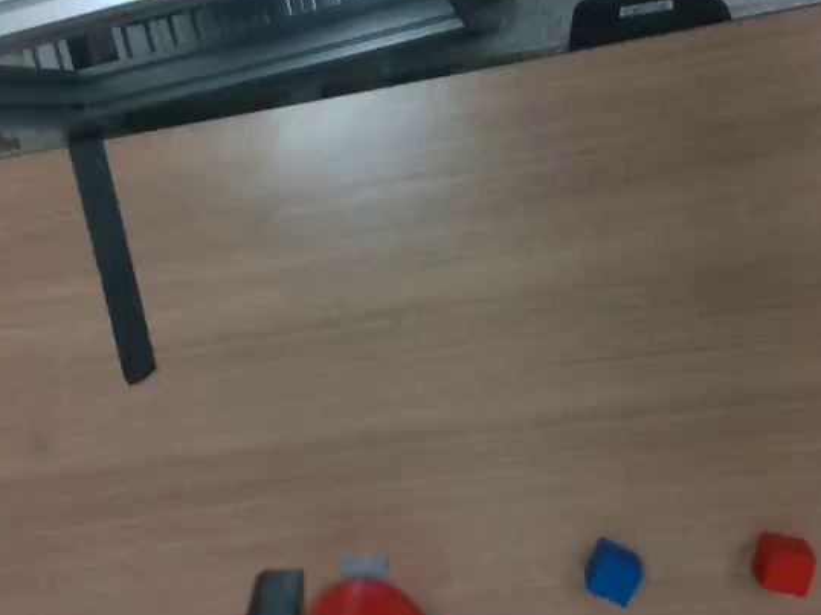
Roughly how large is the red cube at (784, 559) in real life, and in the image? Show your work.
Physical size ~ 3.2 cm
Opposite edges: (777, 590), (790, 537)
Size in pixels = sqrt((790 - 777)**2 + (590 - 537)**2) = 55 px
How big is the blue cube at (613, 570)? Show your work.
Physical size ~ 3.4 cm
Opposite edges: (601, 597), (625, 548)
Size in pixels = sqrt((625 - 601)**2 + (597 - 548)**2) = 55 px
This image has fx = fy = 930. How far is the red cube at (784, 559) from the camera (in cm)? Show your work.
Depth = focal length * physical size / size in pixels = 930 * 3.2 / 55 = 54.1 cm
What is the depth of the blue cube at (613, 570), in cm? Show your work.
Depth = focal length * physical size / size in pixels = 930 * 3.4 / 55 = 57.5 cm
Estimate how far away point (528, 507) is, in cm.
58.7
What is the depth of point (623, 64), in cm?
53.1
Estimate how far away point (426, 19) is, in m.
1.150
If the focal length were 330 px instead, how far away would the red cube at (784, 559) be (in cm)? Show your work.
Depth = focal length * physical size / size in pixels = 330 * 3.2 / 55 = 19.2 cm
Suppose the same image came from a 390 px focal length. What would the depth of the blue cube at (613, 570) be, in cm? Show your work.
Depth = focal length * physical size / size in pixels = 390 * 3.4 / 55 = 24.1 cm
